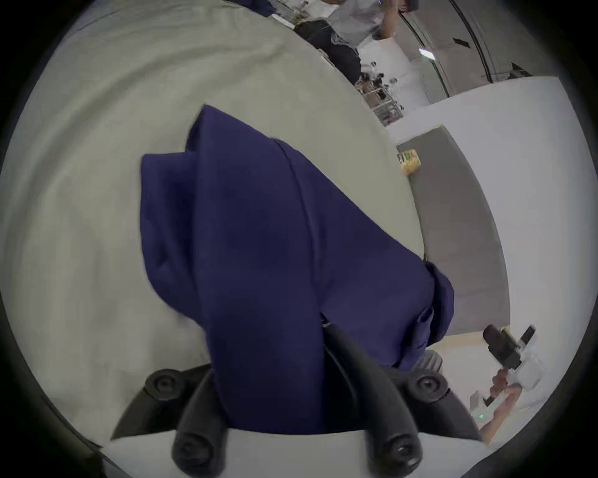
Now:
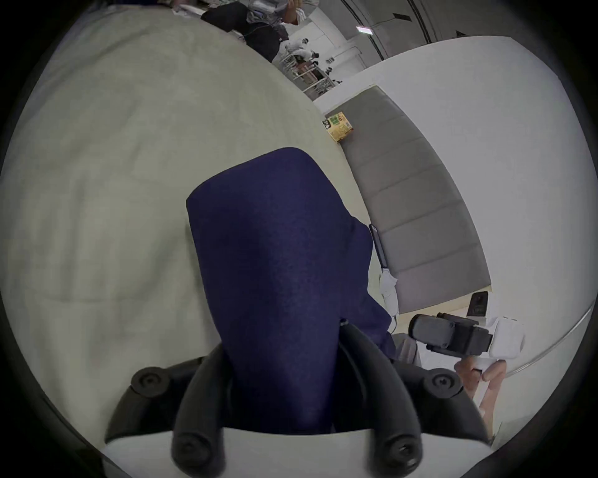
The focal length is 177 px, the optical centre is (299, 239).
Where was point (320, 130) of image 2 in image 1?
[395, 163]
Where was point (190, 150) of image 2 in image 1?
[352, 186]
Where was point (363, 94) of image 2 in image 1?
[432, 132]
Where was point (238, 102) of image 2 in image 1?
[358, 143]
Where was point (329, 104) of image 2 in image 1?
[400, 135]
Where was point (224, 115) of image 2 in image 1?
[356, 157]
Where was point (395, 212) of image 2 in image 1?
[445, 245]
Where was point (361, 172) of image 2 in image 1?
[422, 205]
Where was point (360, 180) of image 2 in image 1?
[420, 212]
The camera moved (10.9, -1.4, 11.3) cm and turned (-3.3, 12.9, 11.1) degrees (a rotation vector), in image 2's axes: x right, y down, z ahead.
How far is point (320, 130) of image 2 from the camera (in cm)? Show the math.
Same point in image 1: (395, 163)
Lens distortion: too large to triangulate
Estimated depth ≈ 58.9 cm
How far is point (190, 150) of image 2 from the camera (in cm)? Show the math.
Same point in image 1: (352, 186)
Lens distortion: too large to triangulate
Estimated depth ≈ 13.6 cm
